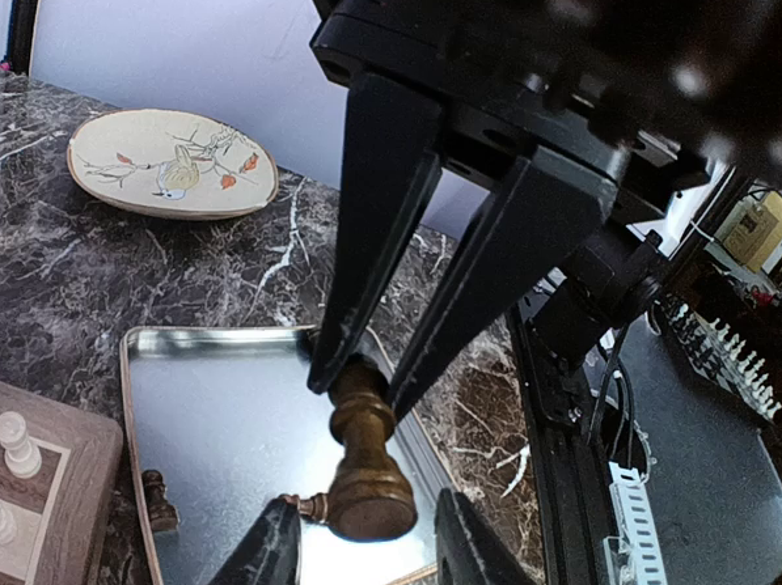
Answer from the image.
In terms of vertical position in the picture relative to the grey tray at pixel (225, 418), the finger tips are further down.
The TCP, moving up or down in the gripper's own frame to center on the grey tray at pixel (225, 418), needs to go 7.7 centimeters down.
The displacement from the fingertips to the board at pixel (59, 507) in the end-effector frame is 12.2 centimeters to the left, 5.3 centimeters down and 2.4 centimeters forward.
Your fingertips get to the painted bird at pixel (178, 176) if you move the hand 16.4 centimeters to the left, 1.8 centimeters up and 31.2 centimeters forward.
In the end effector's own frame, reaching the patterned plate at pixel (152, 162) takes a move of 19.1 centimeters to the left, 3.1 centimeters up and 31.7 centimeters forward.
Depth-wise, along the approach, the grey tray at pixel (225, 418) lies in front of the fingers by 11.6 centimeters.
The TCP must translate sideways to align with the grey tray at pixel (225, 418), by 7.5 centimeters to the left.
